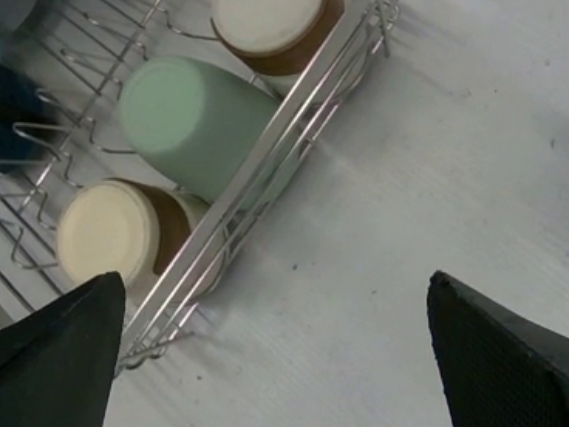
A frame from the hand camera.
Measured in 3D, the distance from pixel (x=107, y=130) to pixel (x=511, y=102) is 30 cm.
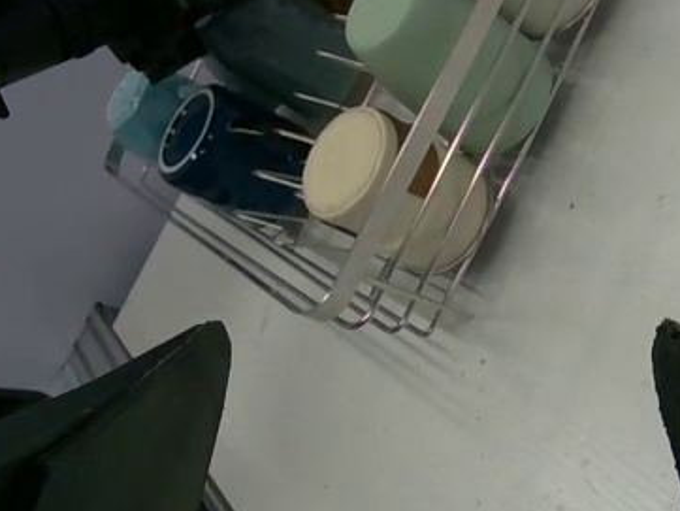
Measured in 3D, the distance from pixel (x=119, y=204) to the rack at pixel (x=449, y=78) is 57 cm.
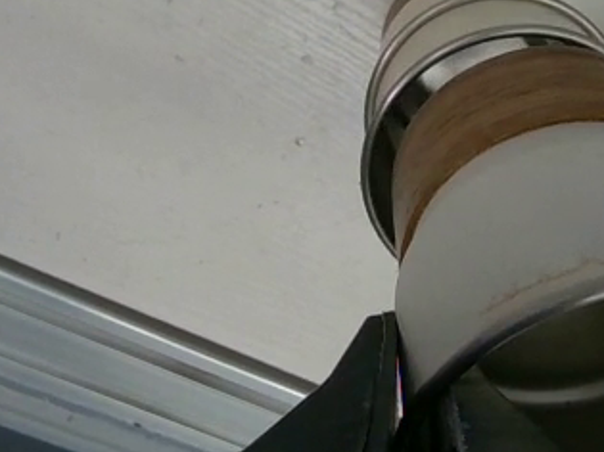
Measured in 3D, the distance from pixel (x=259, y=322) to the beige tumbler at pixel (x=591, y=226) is 28 cm.
